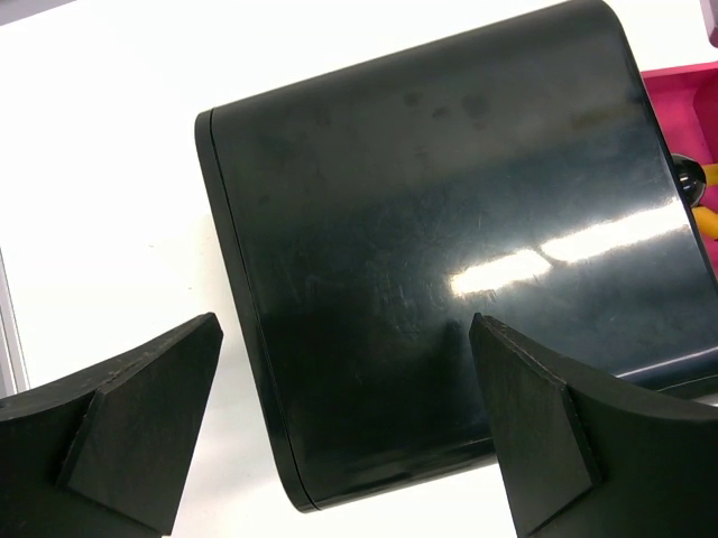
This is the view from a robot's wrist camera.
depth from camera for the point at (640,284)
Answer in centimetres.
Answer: roughly 17 cm
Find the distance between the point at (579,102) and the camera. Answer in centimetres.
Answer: roughly 18 cm
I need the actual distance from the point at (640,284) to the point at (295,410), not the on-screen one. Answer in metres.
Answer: roughly 0.15 m
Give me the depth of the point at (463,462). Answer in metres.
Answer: roughly 0.18 m
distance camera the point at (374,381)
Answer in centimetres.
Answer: roughly 18 cm
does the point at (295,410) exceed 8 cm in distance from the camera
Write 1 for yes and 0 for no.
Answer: 1
